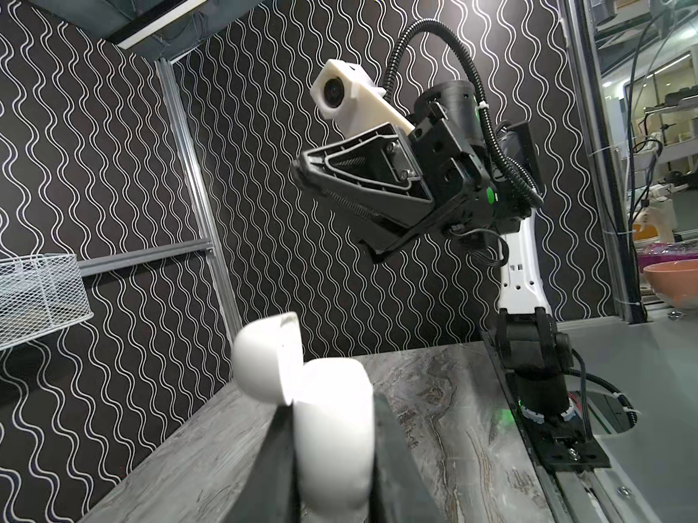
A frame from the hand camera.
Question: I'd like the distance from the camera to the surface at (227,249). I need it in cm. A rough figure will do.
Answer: about 94 centimetres

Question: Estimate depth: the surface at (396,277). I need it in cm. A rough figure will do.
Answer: about 79 centimetres

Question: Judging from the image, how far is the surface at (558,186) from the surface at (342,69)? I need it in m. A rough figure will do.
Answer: about 0.65 metres

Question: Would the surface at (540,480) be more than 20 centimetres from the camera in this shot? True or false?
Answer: true

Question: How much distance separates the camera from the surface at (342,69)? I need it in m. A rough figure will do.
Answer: about 0.21 metres

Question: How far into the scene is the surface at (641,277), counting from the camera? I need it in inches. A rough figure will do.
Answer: about 27 inches

